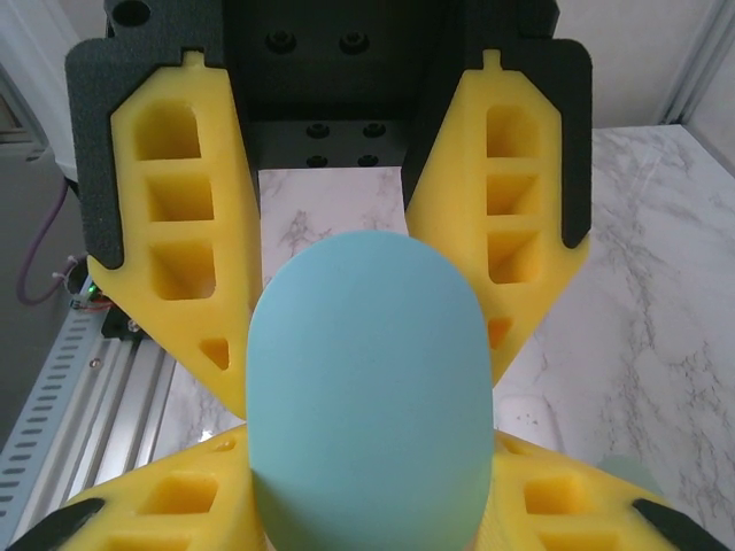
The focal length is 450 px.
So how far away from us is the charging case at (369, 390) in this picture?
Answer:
I'd say 74 mm.
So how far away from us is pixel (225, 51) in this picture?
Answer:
I'd say 79 mm.
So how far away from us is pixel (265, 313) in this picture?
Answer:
I'd say 73 mm.
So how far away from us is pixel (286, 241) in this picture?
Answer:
I'd say 548 mm.
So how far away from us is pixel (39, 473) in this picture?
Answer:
I'd say 368 mm.
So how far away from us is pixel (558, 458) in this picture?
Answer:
I'd say 75 mm.
